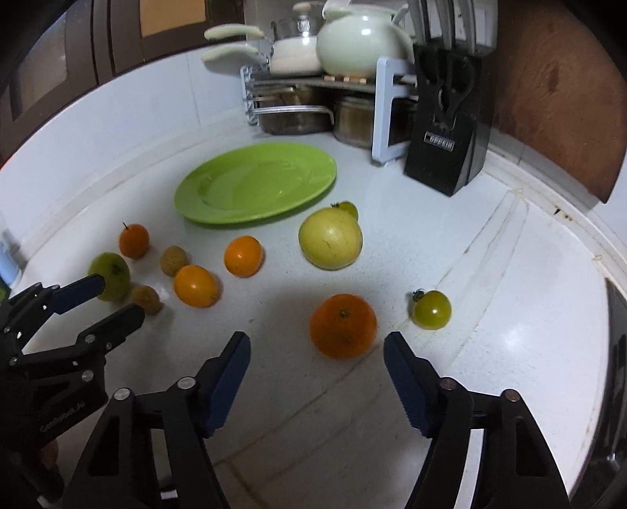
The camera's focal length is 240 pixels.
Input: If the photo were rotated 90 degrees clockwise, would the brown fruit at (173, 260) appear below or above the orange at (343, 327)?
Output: above
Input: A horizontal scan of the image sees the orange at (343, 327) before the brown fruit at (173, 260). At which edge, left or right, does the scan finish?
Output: left
